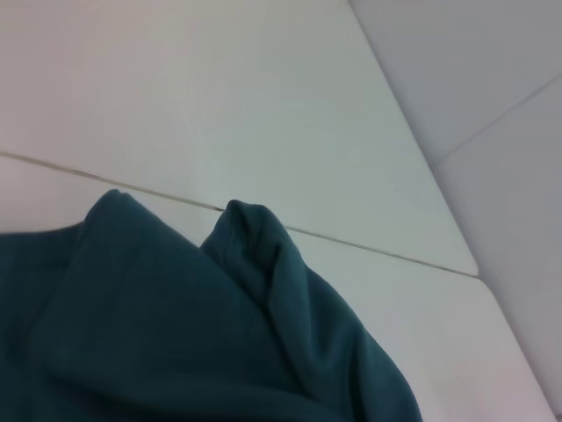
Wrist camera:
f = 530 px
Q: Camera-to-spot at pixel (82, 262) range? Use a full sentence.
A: The spot at pixel (82, 262) sits 0.283 meters from the camera.
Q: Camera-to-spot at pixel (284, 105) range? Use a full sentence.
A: Relative to the camera, the spot at pixel (284, 105) sits at a depth of 0.564 meters.
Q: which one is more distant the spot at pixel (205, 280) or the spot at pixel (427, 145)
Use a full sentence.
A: Ranking the spot at pixel (205, 280) and the spot at pixel (427, 145) by depth, the farther comes out as the spot at pixel (427, 145).
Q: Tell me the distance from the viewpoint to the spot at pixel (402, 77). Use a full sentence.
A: The depth of the spot at pixel (402, 77) is 0.868 meters.
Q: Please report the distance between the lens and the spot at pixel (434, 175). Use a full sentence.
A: From the viewpoint of this photo, the spot at pixel (434, 175) is 0.806 meters away.
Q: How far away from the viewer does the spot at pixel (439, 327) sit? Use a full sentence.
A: The estimated depth of the spot at pixel (439, 327) from the camera is 0.544 meters.
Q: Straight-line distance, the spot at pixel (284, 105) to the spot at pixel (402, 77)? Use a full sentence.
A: From the spot at pixel (284, 105) to the spot at pixel (402, 77) it is 0.376 meters.
